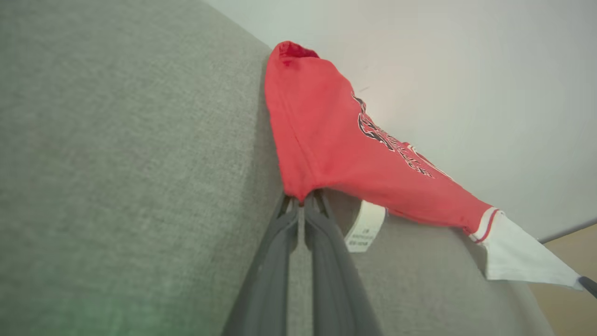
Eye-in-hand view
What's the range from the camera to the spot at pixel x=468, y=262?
262 mm
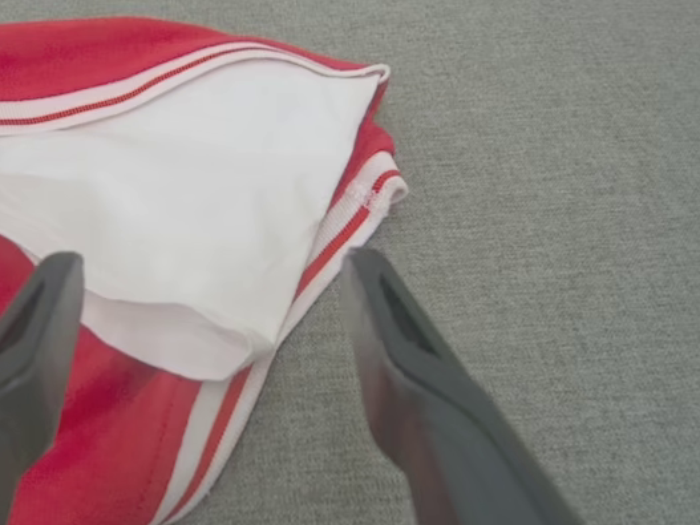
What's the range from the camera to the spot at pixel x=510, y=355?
185 mm
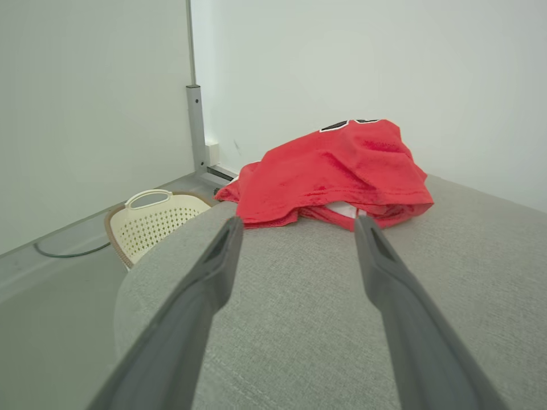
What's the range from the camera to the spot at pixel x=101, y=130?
755 mm
